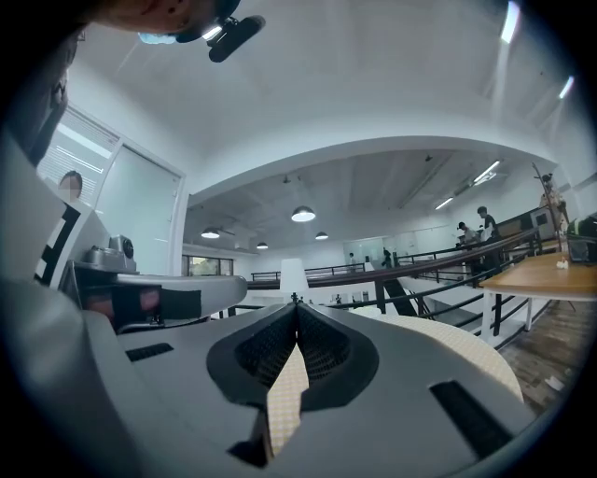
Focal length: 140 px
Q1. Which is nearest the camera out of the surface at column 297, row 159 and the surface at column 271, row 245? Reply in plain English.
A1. Should be the surface at column 297, row 159.

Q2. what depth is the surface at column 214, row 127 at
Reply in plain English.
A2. 6.1 ft or so.

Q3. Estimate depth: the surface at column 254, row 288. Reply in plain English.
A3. Roughly 3.9 ft from the viewpoint.

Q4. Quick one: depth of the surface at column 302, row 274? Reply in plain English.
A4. Its depth is about 2.4 ft.

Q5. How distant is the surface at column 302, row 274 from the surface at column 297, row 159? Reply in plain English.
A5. Roughly 3.9 ft in a straight line.

